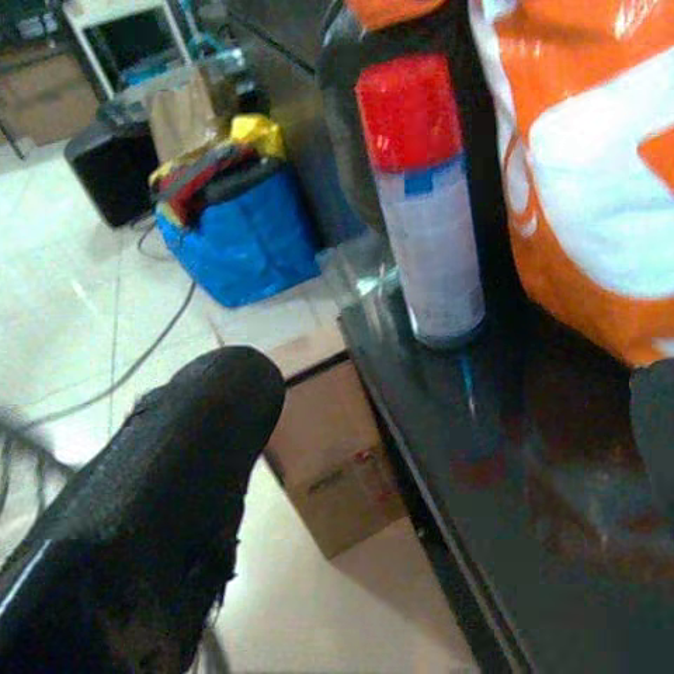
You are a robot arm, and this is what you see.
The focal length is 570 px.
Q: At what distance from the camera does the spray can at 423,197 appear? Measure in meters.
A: roughly 0.353 meters
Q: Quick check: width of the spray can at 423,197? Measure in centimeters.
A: roughly 5.7 centimeters
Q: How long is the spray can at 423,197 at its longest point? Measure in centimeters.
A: roughly 19.5 centimeters
